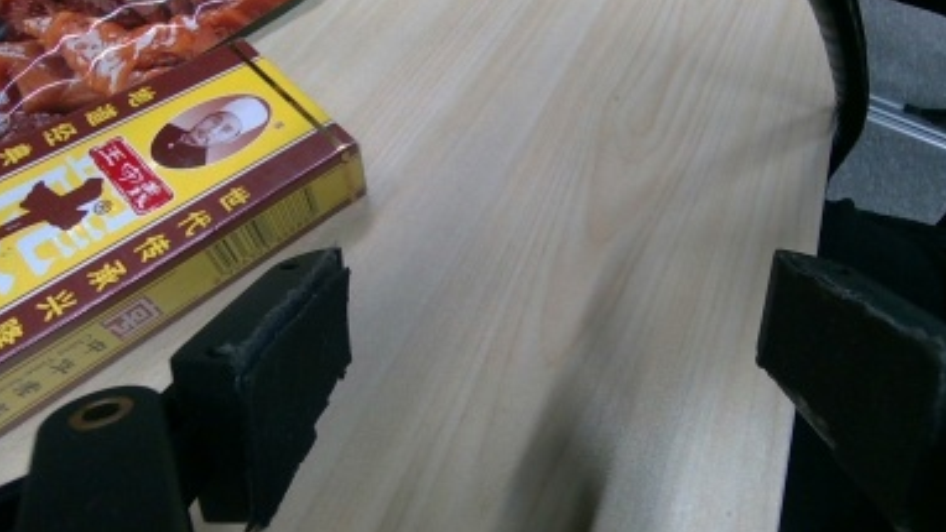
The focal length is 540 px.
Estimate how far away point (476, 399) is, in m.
0.141
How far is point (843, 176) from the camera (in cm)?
104.5
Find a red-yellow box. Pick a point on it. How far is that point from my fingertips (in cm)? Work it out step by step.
Where the fingertips would meet: at (553, 281), depth ~ 11.4 cm
Red-yellow box: at (144, 196), depth ~ 13.5 cm
Forward = object depth - fingertip depth = 13.5 - 11.4 = 2.1 cm
Right of the fingertips ~ -10.1 cm
Down from the fingertips ~ -2.0 cm
Straight-line distance = sqrt(forward**2 + right**2 + down**2) = sqrt(2.1**2 + (-10.1)**2 + (-2.0)**2) = 10.5 cm
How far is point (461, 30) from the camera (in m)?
0.216
